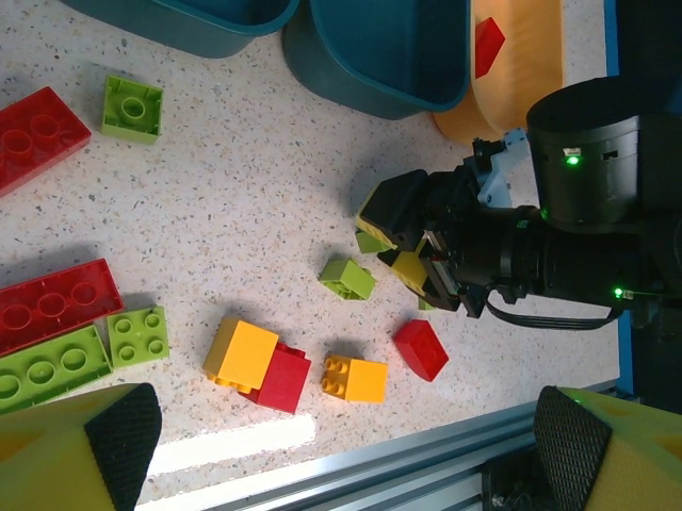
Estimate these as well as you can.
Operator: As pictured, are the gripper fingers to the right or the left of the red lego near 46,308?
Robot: right
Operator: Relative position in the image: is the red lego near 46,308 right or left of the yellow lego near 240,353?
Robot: left
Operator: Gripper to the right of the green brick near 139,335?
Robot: yes
